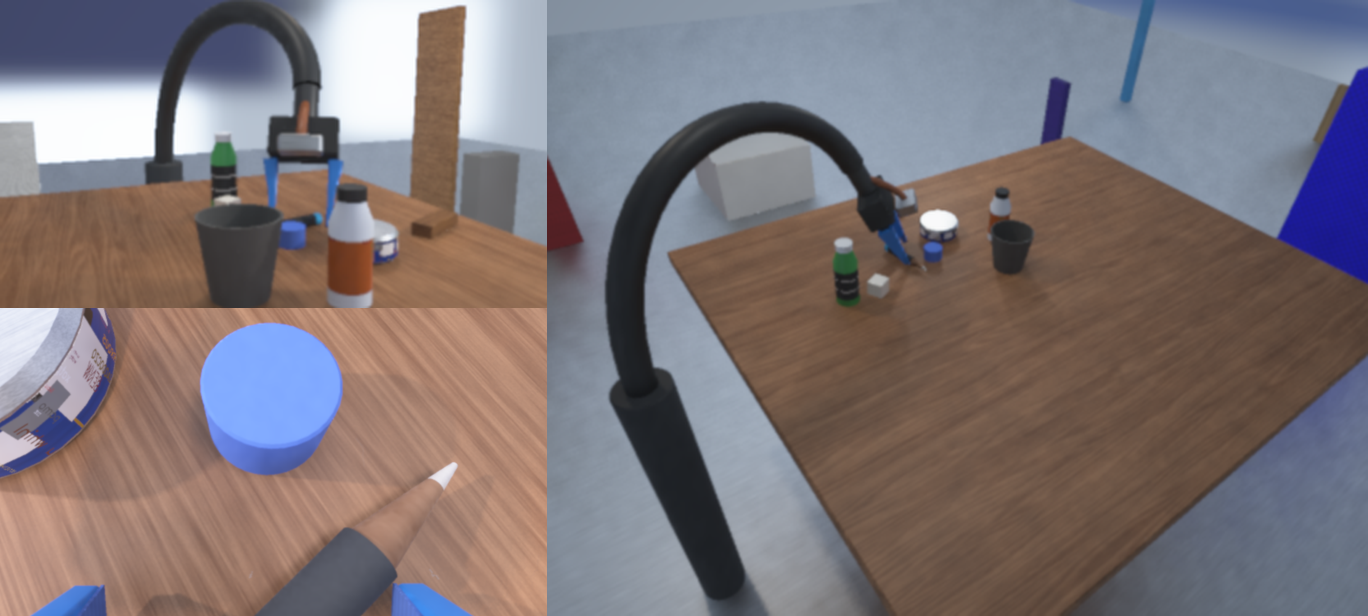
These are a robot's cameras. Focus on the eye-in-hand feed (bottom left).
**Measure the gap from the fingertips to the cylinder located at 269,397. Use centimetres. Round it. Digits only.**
5

